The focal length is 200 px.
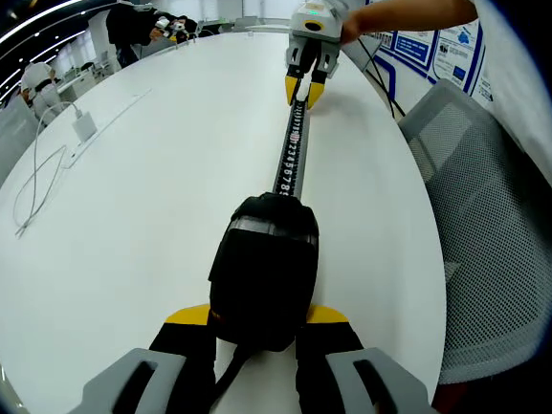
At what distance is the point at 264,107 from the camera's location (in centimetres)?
31.4

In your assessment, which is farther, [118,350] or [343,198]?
[343,198]

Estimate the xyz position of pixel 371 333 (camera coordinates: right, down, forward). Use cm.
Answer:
(8.1, 10.3, 13.0)

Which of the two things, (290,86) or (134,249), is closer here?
(134,249)

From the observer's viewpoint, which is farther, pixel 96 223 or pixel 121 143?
pixel 121 143

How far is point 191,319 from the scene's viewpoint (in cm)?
8.1

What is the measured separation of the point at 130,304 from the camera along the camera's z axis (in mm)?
127

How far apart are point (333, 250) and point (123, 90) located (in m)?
0.71

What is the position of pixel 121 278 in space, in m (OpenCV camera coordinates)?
(-0.141, 0.066, 0.138)

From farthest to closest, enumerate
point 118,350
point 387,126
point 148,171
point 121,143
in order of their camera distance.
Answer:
point 387,126, point 121,143, point 148,171, point 118,350

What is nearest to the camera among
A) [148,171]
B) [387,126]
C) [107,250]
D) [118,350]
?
[118,350]

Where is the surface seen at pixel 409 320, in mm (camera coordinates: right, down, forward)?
(128, 104, 136)

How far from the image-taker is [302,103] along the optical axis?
0.31 metres

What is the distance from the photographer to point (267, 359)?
11.6cm

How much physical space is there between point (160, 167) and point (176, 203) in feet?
0.22

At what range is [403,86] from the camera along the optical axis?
2.11 meters

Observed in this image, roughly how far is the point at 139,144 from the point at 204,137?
10.9 cm

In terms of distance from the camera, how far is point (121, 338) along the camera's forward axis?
0.349 feet

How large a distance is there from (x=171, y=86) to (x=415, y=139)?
0.56 meters

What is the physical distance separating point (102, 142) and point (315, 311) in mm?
411

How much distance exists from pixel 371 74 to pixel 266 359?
4171mm

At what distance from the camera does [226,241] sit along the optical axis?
0.07 metres

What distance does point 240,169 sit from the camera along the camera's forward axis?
0.733 ft
